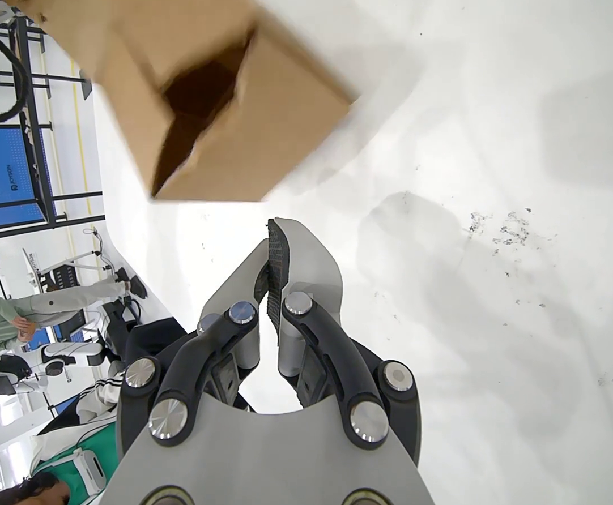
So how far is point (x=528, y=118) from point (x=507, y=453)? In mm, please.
around 171 mm

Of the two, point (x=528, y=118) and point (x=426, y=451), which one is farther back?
point (x=426, y=451)

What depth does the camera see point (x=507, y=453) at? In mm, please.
around 154 mm

